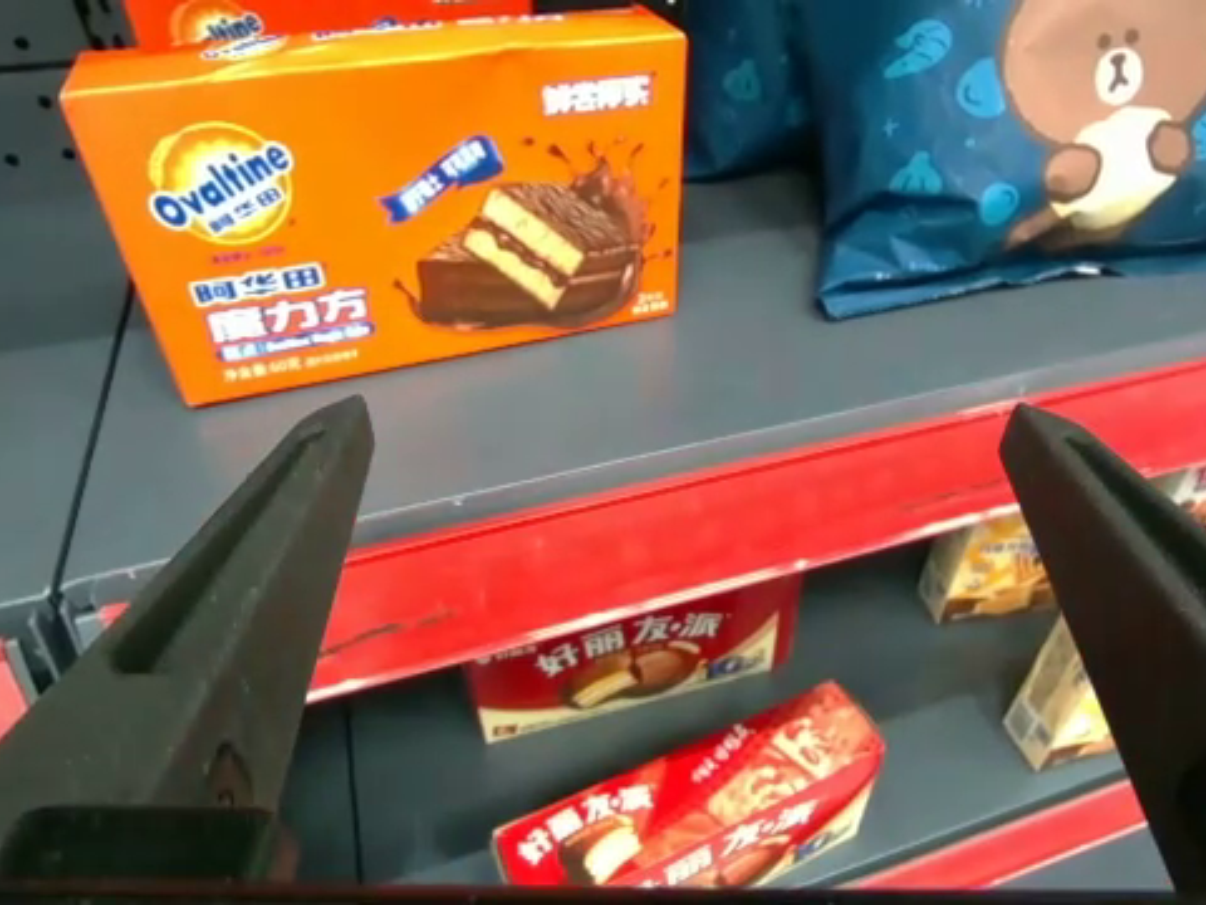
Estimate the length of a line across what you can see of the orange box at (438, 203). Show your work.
Real size ≈ 17.9 cm
Edges: (112, 232), (681, 183)
Size in pixels = √((681 − 112)² + (232 − 183)²) = 571 px
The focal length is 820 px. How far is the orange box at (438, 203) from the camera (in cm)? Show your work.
Distance = focal length × real size ÷ size in pixels = 820 × 17.9 ÷ 571 = 25.7 cm
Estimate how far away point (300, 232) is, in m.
0.25
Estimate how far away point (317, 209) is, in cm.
24.8
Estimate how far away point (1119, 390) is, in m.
0.30
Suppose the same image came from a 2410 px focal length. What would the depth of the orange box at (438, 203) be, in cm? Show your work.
Distance = focal length × real size ÷ size in pixels = 2410 × 17.9 ÷ 571 = 75.5 cm
